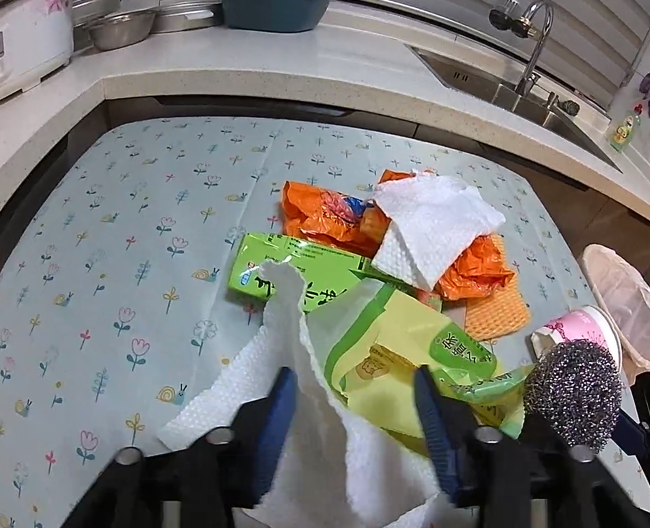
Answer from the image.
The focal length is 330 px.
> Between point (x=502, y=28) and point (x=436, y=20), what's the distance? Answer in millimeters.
297
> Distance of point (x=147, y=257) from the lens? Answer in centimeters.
25.0
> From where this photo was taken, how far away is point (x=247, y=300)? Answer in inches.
9.4
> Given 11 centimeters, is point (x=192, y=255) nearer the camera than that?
No.
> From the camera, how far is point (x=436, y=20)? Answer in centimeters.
77.2
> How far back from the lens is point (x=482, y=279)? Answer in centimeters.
23.0
